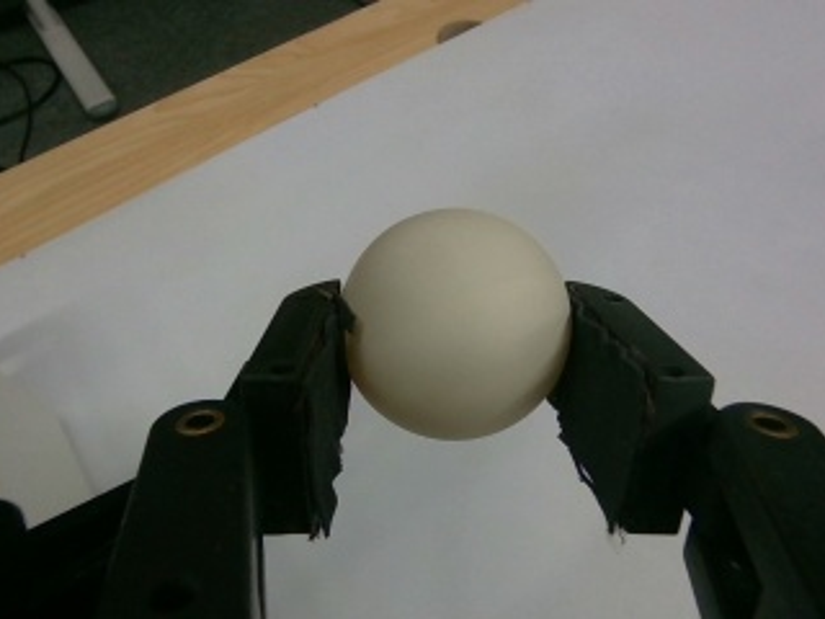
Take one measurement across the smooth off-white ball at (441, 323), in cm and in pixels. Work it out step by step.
True span ≈ 3.5 cm
Edge pixels: (357, 323), (568, 323)
Span in the image = 568 - 357 = 211 px
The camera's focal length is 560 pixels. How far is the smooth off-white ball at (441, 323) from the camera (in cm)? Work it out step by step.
Depth = focal length * true span / span in the image = 560 * 3.5 / 211 = 9.3 cm
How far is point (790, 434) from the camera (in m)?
0.067
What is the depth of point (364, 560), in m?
0.233
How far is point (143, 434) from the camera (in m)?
0.260
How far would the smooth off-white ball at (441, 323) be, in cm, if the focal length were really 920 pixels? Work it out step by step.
Depth = focal length * true span / span in the image = 920 * 3.5 / 211 = 15.3 cm
